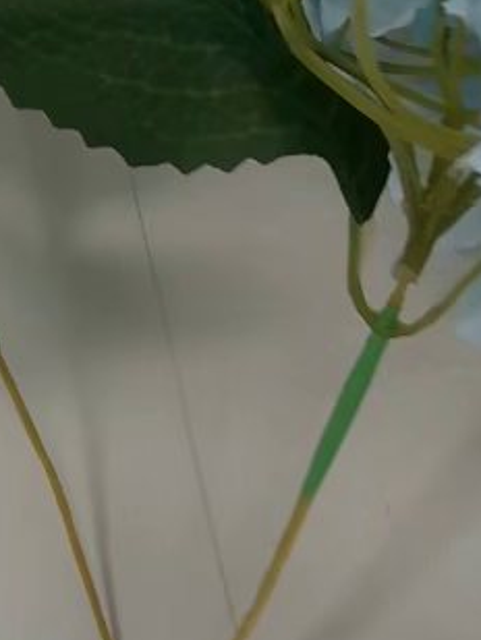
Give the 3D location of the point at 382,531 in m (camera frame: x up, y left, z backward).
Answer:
(-0.049, -0.033, -0.195)

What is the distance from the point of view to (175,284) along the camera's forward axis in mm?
216

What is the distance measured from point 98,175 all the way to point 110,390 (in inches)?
2.40

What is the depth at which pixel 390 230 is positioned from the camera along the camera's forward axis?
18.3cm

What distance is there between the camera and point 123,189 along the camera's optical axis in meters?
0.220

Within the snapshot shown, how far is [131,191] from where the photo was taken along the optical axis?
0.219 m

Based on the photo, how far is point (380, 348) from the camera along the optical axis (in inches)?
7.27

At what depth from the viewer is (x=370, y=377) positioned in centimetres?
18.7

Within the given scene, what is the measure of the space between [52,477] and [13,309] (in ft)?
0.172

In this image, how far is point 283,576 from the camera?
0.693 feet

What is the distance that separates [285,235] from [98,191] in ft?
0.194

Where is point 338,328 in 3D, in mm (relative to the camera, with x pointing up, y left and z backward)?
(-2, -23, -193)

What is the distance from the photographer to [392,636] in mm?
198

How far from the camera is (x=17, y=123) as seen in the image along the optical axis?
0.778 feet

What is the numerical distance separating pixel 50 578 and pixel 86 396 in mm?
62

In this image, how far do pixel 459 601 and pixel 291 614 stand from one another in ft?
0.146

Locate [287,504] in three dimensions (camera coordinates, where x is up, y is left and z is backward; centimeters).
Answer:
(-4.6, -1.1, -20.8)
